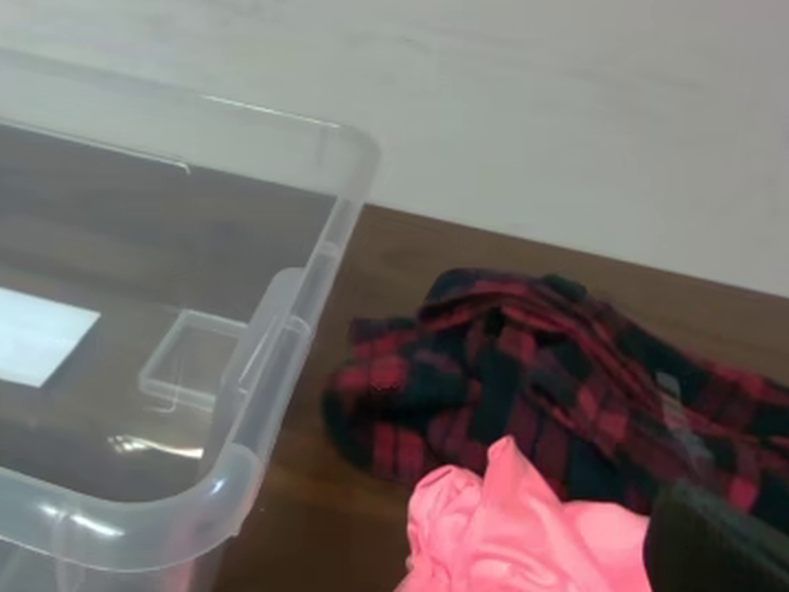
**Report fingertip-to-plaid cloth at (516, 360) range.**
26.7 centimeters.

